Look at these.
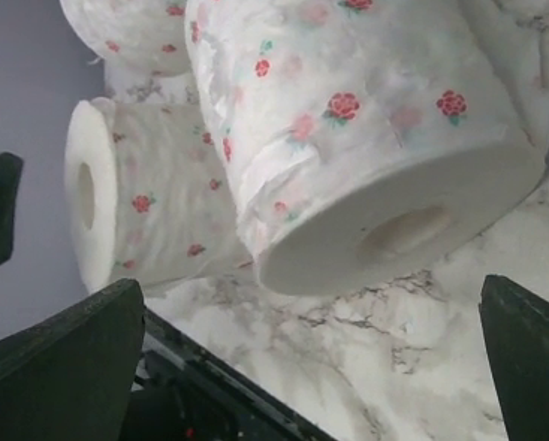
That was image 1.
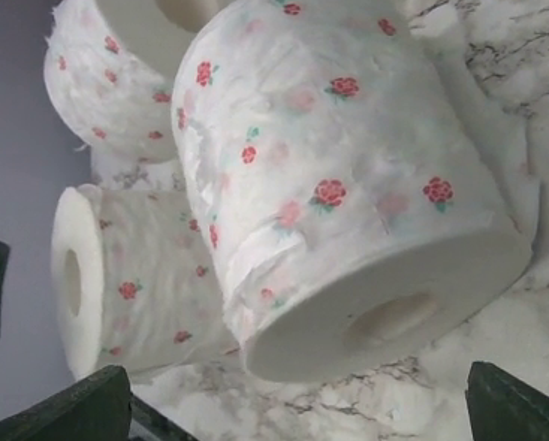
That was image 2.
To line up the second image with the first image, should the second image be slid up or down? up
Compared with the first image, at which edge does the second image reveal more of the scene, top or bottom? top
